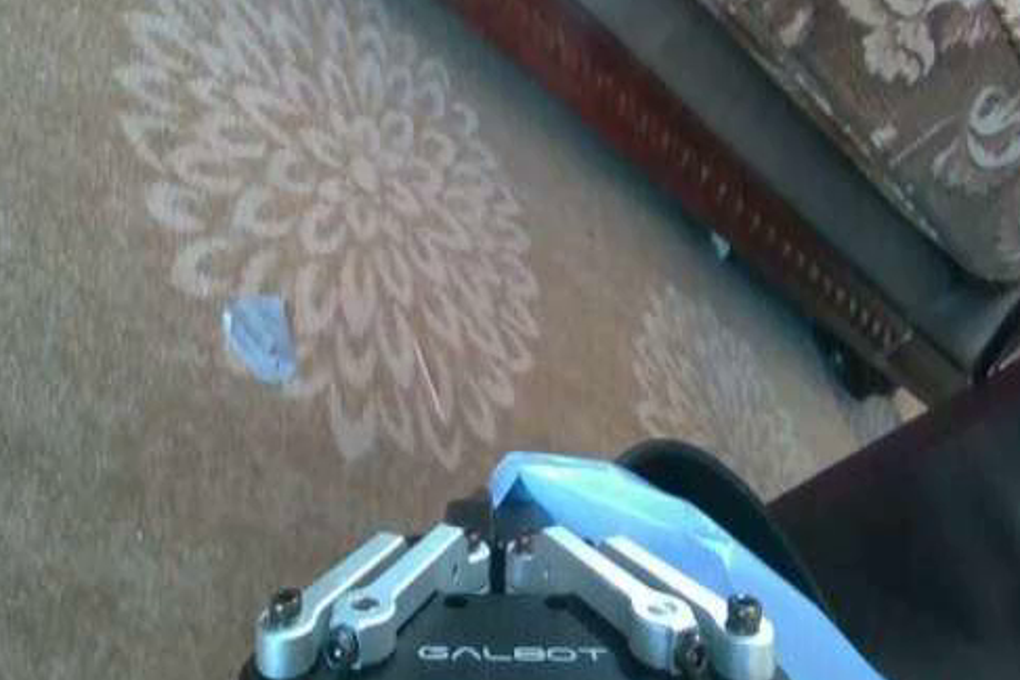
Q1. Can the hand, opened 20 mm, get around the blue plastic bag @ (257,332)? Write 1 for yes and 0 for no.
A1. 0

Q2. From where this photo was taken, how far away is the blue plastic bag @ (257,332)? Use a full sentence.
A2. The z-distance from the camera to the blue plastic bag @ (257,332) is 504 mm.

